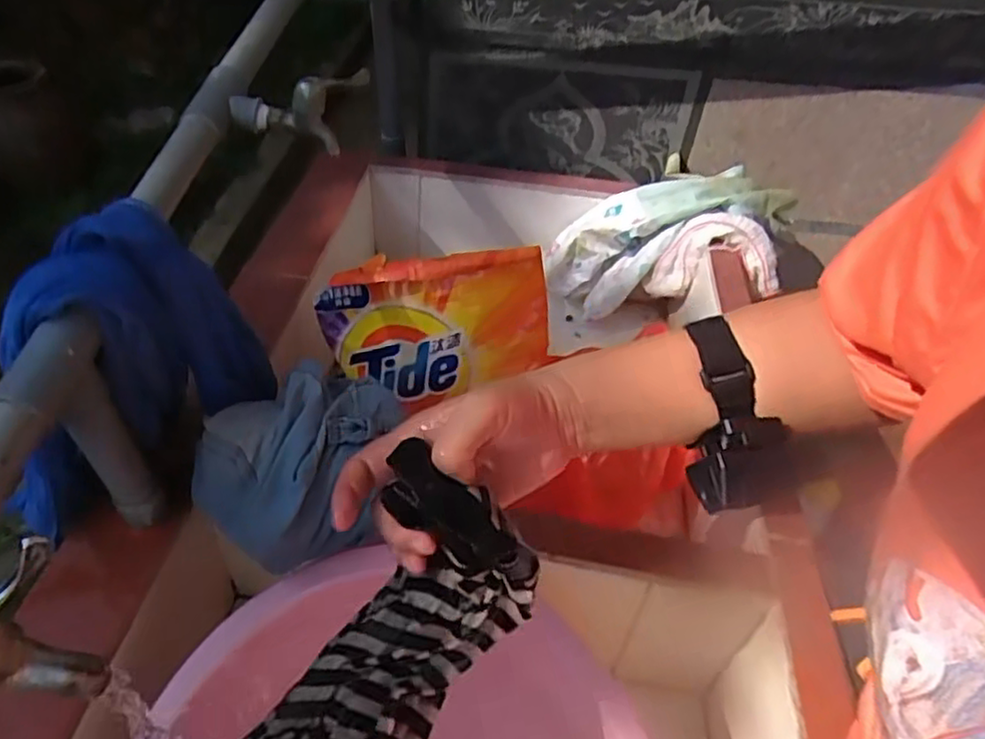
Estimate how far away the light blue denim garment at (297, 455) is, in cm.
52.8
